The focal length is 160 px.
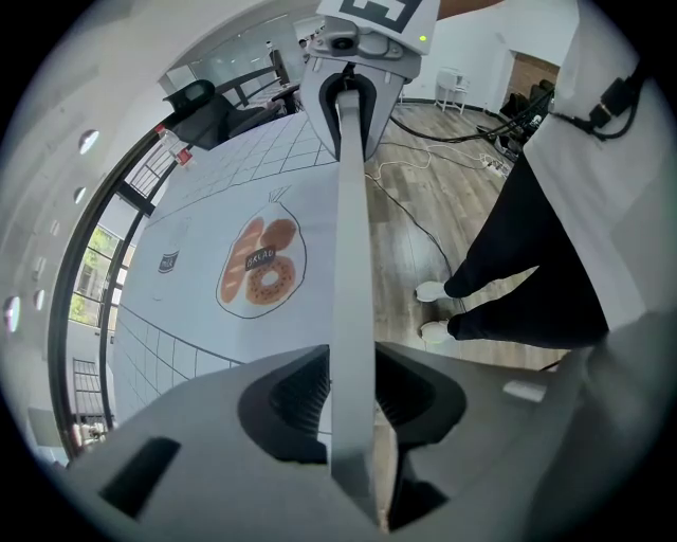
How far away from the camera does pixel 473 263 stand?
46.9 cm

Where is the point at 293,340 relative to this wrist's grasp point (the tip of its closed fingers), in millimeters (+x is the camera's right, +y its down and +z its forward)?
(-58, 19, 41)

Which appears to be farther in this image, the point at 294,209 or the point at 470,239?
the point at 470,239

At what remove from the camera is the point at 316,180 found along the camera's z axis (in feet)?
0.778

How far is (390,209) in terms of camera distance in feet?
3.672

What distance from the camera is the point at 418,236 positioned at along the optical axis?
1.003 meters

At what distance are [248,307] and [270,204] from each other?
16.2 cm

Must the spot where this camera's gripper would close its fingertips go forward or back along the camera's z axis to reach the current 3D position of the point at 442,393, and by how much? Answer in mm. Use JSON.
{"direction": "back", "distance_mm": 64}

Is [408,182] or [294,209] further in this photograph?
[408,182]

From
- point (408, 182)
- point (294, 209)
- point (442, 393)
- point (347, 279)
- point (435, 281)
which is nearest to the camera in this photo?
point (442, 393)

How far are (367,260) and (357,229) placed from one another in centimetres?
2.2

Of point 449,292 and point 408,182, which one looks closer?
point 449,292

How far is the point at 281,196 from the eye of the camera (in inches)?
9.31

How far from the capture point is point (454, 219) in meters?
1.001

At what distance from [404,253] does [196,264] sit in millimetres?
1002

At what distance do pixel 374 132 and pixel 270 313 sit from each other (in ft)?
0.747

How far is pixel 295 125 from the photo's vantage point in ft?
1.164

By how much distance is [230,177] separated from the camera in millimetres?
305

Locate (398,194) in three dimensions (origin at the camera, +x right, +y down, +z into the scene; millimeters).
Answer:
(439, -596, 1161)

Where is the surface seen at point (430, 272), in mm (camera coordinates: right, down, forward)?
(533, 19, 907)

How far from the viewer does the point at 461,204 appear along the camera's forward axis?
103.5cm

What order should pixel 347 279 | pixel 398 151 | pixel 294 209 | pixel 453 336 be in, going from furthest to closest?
pixel 398 151 > pixel 453 336 > pixel 294 209 > pixel 347 279

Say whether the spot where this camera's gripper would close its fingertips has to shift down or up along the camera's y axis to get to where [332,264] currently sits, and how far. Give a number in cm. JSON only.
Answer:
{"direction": "up", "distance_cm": 5.9}

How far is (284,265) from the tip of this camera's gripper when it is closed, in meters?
0.125

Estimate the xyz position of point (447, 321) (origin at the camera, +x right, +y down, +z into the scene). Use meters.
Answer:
(0.564, 0.278, 0.746)

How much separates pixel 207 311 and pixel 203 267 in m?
0.080

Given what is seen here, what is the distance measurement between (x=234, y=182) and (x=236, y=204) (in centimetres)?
9.1
